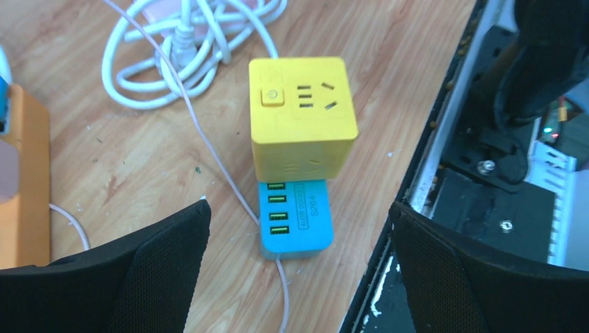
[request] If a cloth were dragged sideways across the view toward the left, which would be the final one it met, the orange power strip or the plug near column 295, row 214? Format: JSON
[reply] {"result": "the orange power strip"}
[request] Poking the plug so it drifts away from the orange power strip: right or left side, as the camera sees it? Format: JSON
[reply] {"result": "left"}
